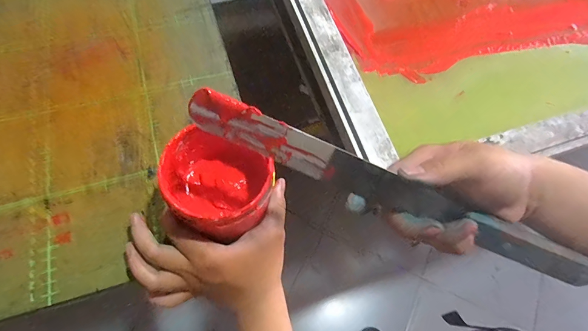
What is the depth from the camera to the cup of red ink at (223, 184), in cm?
29.4
